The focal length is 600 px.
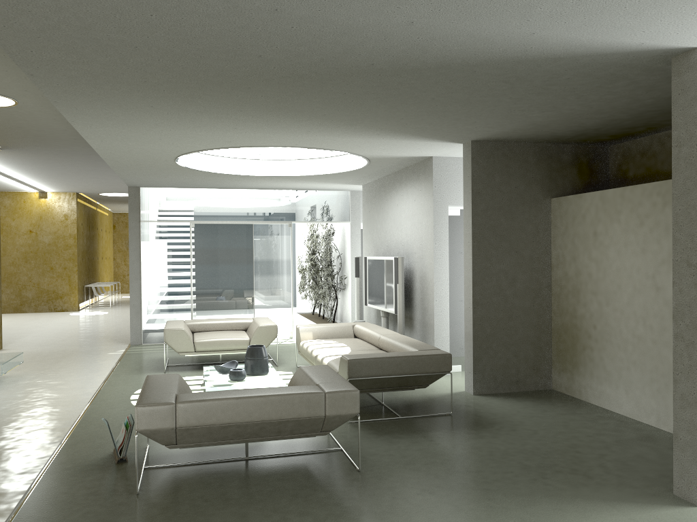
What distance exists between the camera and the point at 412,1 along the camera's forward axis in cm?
284

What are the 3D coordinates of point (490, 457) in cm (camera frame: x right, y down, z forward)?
(104, 145, 444)

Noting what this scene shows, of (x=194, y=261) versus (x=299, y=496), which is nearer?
(x=299, y=496)

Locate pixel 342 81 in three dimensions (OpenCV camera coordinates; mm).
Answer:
(-40, -1235, 4140)

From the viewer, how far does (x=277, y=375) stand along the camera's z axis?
258 inches

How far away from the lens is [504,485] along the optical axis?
3910 millimetres

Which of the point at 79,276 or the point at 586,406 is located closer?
the point at 586,406

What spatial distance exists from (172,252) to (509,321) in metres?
6.25

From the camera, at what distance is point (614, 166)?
6.73 m

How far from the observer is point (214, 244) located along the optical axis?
1058 cm

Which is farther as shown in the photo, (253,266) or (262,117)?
(253,266)

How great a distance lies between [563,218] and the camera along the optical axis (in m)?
6.40

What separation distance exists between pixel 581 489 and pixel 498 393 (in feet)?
8.71

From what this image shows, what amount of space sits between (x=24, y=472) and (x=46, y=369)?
4.28 m

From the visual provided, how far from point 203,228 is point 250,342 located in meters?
3.22

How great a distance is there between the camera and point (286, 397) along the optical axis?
4.04 metres

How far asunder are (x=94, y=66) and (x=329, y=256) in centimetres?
810

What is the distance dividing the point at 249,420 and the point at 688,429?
8.91 feet

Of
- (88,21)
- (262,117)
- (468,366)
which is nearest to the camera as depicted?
(88,21)

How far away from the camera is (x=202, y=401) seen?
12.8 ft

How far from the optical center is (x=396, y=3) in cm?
286

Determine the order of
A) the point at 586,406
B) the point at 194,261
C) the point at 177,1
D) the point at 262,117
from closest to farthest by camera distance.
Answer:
the point at 177,1 → the point at 262,117 → the point at 586,406 → the point at 194,261

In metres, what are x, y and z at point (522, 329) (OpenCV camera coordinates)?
(1.89, 0.74, 6.55)
